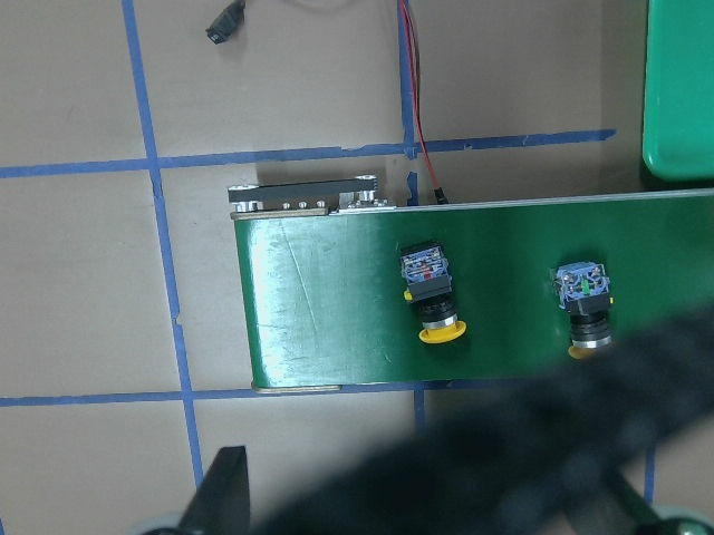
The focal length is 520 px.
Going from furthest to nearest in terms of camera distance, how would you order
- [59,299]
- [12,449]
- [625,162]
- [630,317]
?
[12,449], [59,299], [625,162], [630,317]

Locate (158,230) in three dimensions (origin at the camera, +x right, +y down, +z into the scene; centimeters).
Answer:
(-19.3, -3.8, 49.7)

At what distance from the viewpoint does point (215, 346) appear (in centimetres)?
52.3

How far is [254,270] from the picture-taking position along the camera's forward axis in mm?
433

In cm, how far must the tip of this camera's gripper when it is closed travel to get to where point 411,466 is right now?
4.6

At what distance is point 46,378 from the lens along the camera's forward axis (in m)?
0.537

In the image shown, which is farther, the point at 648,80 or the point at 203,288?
the point at 203,288

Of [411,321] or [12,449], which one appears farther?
[12,449]

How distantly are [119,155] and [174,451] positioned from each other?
311 mm

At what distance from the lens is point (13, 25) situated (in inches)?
18.01

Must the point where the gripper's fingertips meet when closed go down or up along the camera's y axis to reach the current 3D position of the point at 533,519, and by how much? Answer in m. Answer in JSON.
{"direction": "down", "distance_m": 0.034}

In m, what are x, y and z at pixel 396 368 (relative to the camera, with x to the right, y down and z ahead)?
(0.032, 0.086, 0.449)

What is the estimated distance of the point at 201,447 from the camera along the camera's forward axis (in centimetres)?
55.1

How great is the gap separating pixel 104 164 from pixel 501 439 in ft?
1.426

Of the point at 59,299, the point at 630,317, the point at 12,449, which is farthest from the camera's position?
the point at 12,449

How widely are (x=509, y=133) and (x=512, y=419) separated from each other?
30.9 cm

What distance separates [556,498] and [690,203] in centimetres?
31.2

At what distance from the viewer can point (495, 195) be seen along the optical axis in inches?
18.96

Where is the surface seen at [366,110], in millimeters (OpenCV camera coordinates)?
(6, -143, 467)

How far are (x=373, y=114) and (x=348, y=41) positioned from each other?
0.213 ft

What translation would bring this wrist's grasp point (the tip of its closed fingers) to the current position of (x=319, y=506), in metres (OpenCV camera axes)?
(-0.027, 0.026, 0.022)

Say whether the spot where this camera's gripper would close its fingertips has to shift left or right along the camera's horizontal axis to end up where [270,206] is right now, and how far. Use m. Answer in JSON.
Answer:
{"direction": "left", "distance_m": 0.087}

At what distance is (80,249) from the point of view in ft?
1.653

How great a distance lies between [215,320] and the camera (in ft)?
1.696

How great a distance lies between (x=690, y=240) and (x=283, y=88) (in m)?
0.364

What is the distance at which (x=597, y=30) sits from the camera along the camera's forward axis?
44.6 centimetres

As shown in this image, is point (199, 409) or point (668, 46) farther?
point (199, 409)
